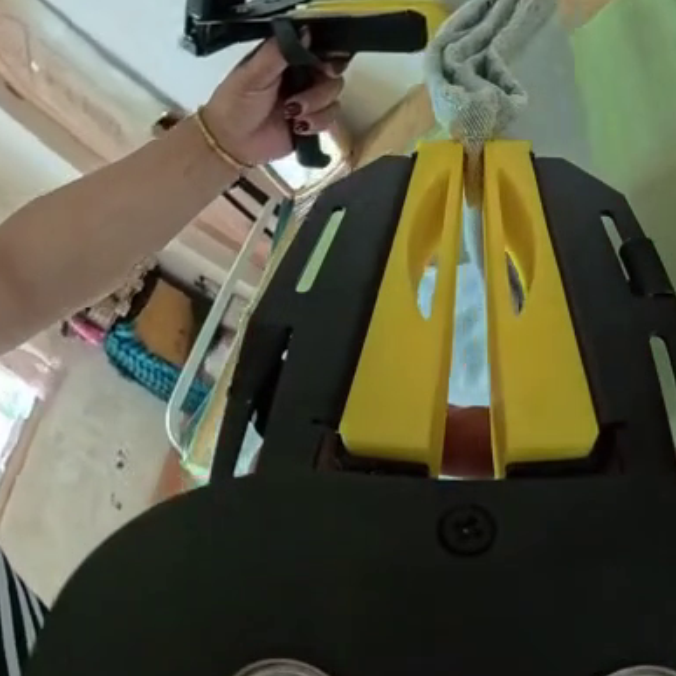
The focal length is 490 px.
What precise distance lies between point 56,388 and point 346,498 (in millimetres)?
4336

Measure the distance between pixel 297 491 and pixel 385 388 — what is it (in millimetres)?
21

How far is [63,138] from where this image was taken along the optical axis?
2755 mm

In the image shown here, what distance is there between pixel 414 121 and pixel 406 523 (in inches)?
55.39

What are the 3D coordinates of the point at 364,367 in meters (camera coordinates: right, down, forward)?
(0.004, 0.004, 0.076)

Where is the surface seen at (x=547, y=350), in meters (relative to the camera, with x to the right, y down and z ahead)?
(0.031, 0.003, 0.071)

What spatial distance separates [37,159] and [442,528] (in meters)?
3.73

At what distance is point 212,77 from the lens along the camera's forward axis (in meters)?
1.71

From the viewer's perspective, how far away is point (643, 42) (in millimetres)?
582

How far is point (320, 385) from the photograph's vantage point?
0.08 meters

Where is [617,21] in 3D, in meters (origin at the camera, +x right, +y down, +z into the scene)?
(0.499, -0.551, 0.654)

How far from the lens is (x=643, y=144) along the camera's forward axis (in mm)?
533

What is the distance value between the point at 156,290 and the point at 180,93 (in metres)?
1.81

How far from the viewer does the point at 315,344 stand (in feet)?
0.26

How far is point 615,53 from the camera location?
638 millimetres

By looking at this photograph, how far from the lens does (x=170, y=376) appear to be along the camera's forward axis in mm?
3689

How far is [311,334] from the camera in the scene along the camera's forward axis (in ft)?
0.27
